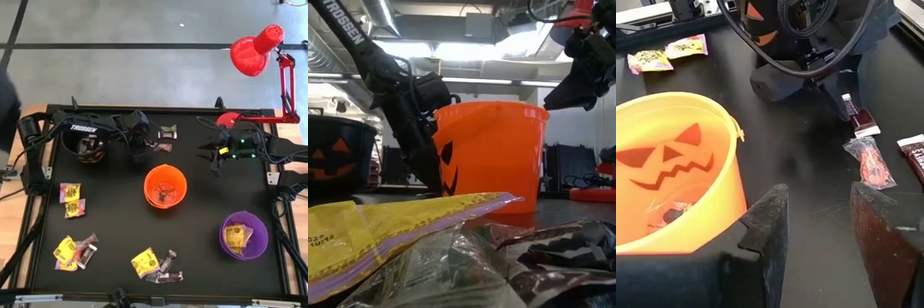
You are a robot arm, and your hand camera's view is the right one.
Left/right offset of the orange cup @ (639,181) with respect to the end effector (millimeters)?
167 millimeters to the left
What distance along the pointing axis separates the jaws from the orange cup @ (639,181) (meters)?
0.160 meters
